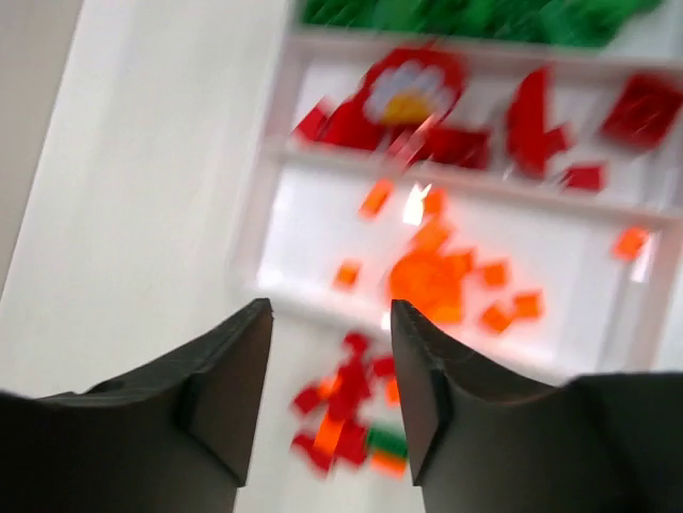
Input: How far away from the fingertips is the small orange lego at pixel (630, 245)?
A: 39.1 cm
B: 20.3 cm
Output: B
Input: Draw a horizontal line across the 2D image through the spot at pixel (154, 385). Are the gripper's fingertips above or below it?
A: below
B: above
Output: B
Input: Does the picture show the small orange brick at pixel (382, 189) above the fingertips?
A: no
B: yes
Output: B
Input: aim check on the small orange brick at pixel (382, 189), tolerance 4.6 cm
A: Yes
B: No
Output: B
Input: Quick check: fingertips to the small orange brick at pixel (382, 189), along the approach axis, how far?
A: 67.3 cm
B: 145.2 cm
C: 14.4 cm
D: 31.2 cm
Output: C
